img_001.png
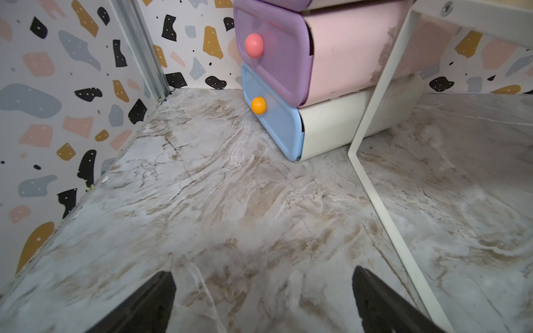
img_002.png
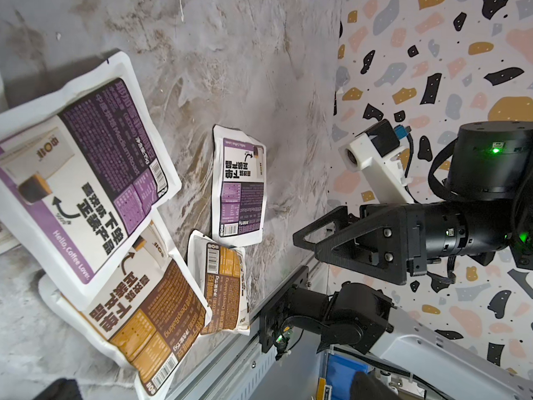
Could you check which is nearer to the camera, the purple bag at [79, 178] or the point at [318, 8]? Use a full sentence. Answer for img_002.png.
Of the point at [318, 8] and the purple bag at [79, 178], the one nearer the lens is the purple bag at [79, 178].
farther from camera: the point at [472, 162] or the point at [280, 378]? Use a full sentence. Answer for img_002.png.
Checking the point at [472, 162] against the point at [280, 378], the farther from the camera turns out to be the point at [280, 378].
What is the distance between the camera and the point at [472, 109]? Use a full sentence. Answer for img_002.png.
From where the picture was taken, the point at [472, 109] is about 63.6 centimetres away.
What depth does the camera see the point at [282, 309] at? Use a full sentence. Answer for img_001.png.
In camera coordinates, the point at [282, 309] has a depth of 15.4 centimetres.
